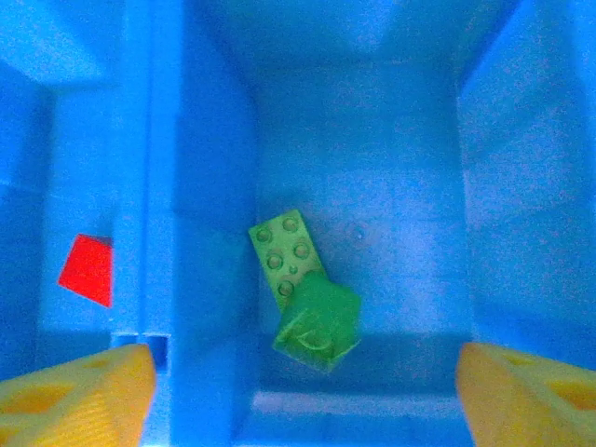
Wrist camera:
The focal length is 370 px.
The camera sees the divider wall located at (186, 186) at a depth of 0.137 meters.
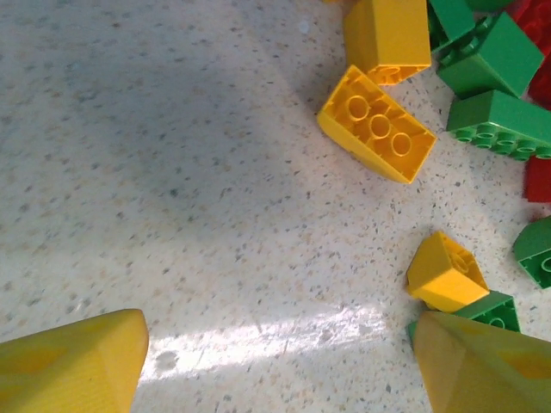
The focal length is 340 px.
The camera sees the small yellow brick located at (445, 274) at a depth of 0.183 meters.
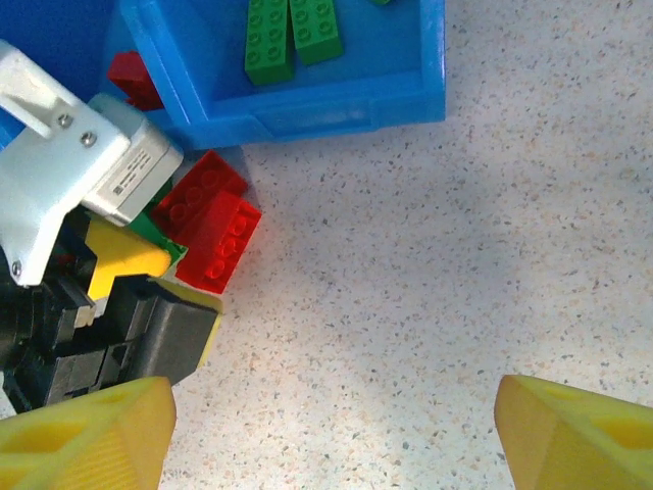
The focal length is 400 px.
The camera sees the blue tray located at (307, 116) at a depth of 0.241 meters.
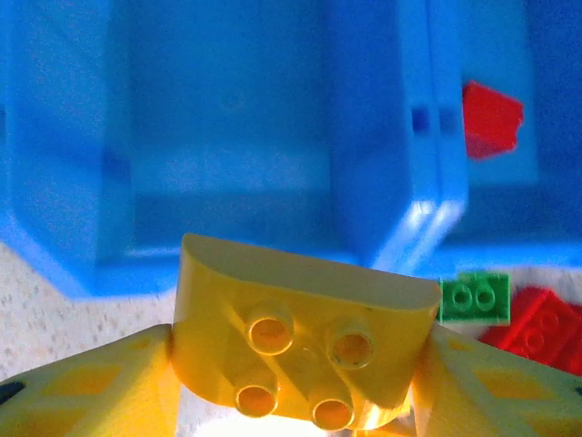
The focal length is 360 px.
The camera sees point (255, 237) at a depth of 0.224 meters.
